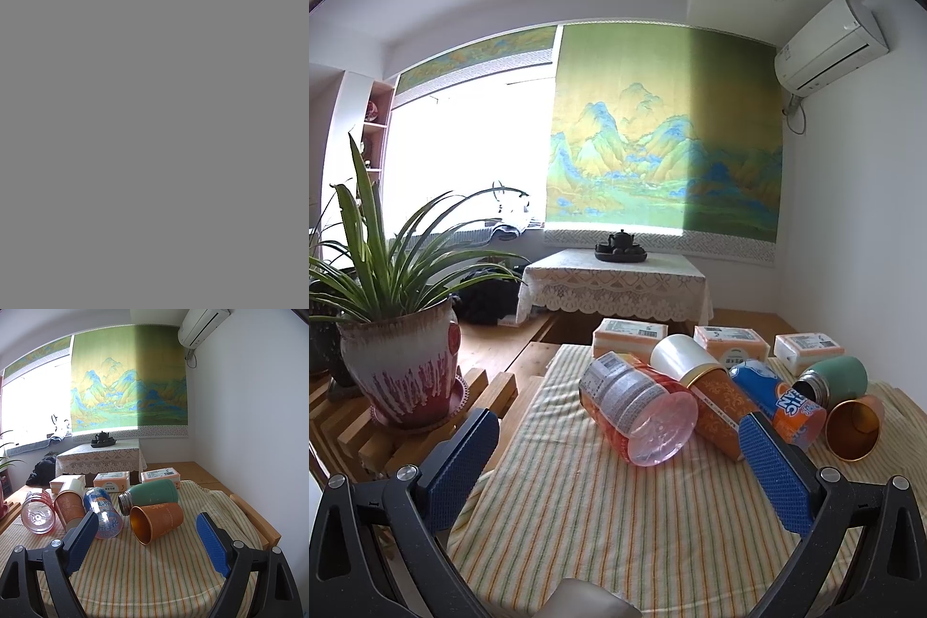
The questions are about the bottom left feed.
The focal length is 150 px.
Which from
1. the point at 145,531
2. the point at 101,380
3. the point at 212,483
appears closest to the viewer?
the point at 145,531

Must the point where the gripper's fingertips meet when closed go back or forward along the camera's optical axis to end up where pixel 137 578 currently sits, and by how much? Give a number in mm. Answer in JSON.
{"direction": "forward", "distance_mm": 37}

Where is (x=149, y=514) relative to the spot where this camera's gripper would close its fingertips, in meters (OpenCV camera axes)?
(-0.001, 0.036, 0.098)

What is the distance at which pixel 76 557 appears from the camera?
61 millimetres

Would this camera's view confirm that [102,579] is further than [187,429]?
No

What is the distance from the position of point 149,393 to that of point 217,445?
97.9 centimetres

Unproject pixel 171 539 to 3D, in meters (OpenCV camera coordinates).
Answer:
(0.034, 0.141, 0.248)

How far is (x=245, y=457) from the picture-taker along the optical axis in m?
0.91

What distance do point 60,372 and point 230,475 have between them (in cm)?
296.4

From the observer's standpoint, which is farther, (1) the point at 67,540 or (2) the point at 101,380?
(2) the point at 101,380

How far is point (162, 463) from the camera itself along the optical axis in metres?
1.86

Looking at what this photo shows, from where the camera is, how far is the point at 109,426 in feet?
5.50

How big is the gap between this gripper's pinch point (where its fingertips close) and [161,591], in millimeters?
129

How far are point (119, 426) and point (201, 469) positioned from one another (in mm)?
1085

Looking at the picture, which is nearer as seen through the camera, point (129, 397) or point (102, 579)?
point (102, 579)

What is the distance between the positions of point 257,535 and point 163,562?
0.22m

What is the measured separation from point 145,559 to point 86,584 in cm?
10.5

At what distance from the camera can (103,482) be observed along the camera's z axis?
16.70 inches

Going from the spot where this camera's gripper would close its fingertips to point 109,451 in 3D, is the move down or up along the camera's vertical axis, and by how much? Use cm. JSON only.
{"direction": "up", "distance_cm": 13.8}

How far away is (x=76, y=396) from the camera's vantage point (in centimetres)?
151.4

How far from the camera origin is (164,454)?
72.84 inches

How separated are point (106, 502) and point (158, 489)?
112 mm

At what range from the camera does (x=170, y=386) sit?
1.62 m

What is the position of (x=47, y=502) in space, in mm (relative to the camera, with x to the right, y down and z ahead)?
(-222, 78, 235)

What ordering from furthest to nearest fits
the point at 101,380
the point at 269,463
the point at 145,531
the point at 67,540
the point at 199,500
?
the point at 101,380, the point at 269,463, the point at 199,500, the point at 145,531, the point at 67,540

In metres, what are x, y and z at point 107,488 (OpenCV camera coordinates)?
(-0.143, 0.074, 0.427)

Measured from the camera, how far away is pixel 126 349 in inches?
55.42
